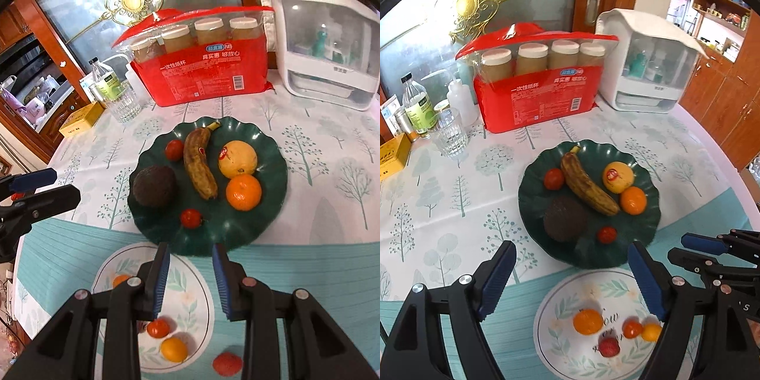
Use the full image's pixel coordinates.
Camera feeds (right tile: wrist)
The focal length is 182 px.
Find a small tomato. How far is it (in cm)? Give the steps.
Position in the image: (554, 179)
Opposite edges: (554, 167), (554, 190)
Apparent span = 190 - 167 = 23 px
True span ~ 3.7 cm
Distance from the camera = focal length * true span / apparent span = 182 * 3.7 / 23 = 29.3 cm
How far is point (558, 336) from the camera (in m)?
0.202
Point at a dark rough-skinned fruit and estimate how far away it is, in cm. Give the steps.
Position in the image: (565, 219)
Opposite edges: (552, 238), (578, 201)
Apparent span = sqrt((578 - 552)**2 + (238 - 201)**2) = 45 px
True span ~ 6.1 cm
Distance from the camera = focal length * true span / apparent span = 182 * 6.1 / 45 = 24.7 cm
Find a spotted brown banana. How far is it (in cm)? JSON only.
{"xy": [588, 189], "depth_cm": 28.0}
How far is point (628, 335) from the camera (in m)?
0.193
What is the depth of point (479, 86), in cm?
25.6
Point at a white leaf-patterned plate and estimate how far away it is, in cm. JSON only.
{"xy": [559, 295], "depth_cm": 23.5}
